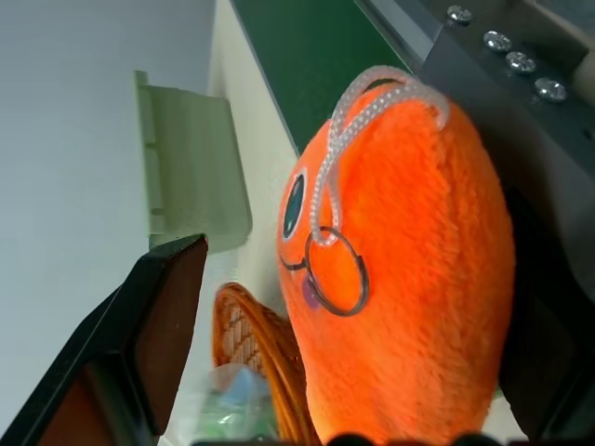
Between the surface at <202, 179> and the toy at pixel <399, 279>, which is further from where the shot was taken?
The surface at <202, 179> is further.
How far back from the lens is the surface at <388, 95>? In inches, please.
It's roughly 3in from the lens.
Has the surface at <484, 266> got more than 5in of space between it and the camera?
no
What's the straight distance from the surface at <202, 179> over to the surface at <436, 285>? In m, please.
Estimated: 0.47m.
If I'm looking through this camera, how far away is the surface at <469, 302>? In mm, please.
Looks like 64mm.
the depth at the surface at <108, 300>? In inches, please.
About 3in from the camera.
